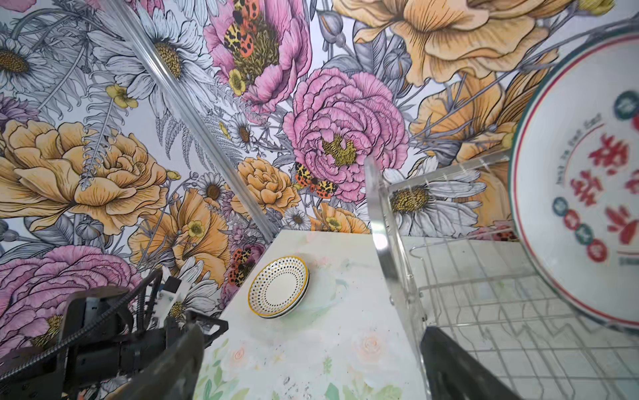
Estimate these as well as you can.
<question>How would you describe where the red-character plate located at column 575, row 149 is, relative to the fingers, on all three gripper axes?
[A] 23.5 cm right, 4.5 cm down, 13.6 cm forward
[B] 23.5 cm left, 4.5 cm down, 13.6 cm forward
[C] 23.5 cm right, 4.5 cm up, 13.6 cm forward
[D] 23.5 cm left, 4.5 cm up, 13.6 cm forward</question>
<answer>C</answer>
